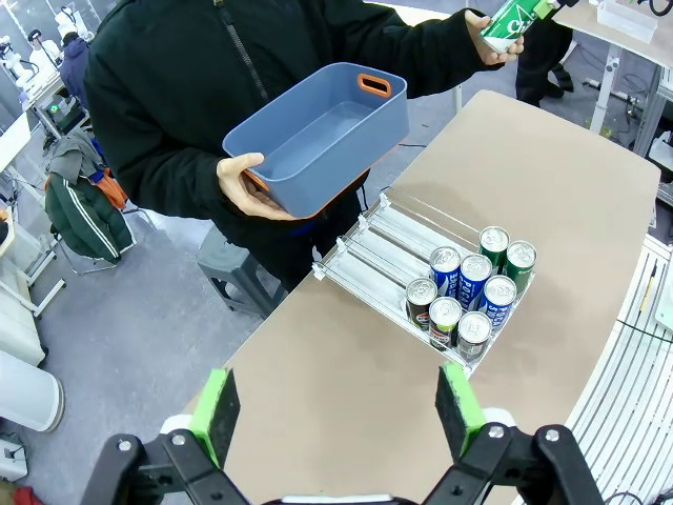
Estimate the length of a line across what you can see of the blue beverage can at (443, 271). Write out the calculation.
Physical size ≈ 4.3 cm
Edge pixels: (432, 271), (459, 271)
Size in pixels = 459 - 432 = 27 px
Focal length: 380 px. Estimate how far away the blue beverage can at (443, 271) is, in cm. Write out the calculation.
Depth = focal length · physical size / size in pixels = 380 · 4.3 / 27 = 60.5 cm
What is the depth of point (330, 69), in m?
0.65
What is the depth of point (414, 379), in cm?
64.3
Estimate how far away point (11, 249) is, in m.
2.21
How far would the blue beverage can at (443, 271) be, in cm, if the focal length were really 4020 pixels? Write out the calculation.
Depth = focal length · physical size / size in pixels = 4020 · 4.3 / 27 = 640.2 cm
